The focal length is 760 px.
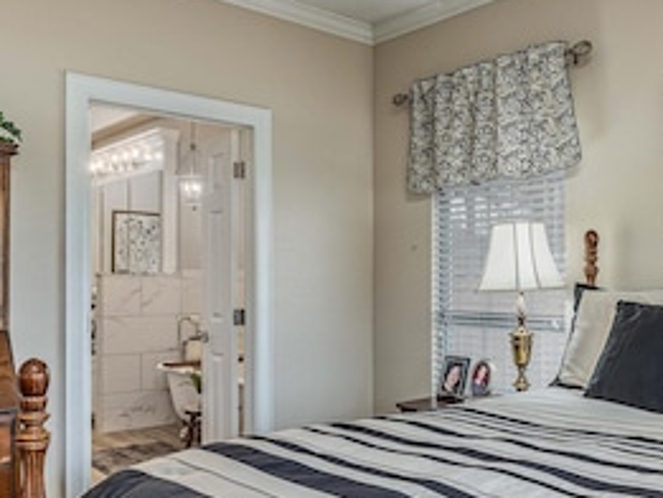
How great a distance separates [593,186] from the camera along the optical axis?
3.38 metres

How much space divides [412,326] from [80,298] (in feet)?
5.80

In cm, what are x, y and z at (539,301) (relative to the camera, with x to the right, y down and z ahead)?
(105, 26, 365)

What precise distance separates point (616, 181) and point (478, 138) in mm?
828

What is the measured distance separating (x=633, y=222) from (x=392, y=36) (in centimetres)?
205

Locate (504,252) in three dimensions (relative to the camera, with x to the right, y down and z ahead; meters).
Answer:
(0.78, 0.02, 3.29)

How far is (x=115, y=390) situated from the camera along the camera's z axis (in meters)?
6.56

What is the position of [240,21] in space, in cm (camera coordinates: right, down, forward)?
(-45, -121, 426)

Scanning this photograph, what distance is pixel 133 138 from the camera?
7134 millimetres

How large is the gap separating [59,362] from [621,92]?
9.14 feet

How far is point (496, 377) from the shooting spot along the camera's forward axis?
383 cm

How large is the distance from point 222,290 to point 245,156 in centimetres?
79

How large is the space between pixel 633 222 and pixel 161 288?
463 centimetres

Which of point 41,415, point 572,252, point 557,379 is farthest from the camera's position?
point 572,252

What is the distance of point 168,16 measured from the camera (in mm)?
4031

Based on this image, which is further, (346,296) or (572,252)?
(346,296)

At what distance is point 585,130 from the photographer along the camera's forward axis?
3422mm

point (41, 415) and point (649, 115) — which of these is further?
point (649, 115)

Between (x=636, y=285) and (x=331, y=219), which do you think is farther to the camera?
(x=331, y=219)

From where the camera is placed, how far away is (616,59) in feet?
10.9

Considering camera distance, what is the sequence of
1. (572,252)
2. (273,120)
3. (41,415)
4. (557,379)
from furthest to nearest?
(273,120) > (572,252) > (557,379) > (41,415)

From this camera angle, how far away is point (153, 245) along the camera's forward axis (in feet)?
23.1

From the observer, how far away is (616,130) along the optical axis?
3299mm
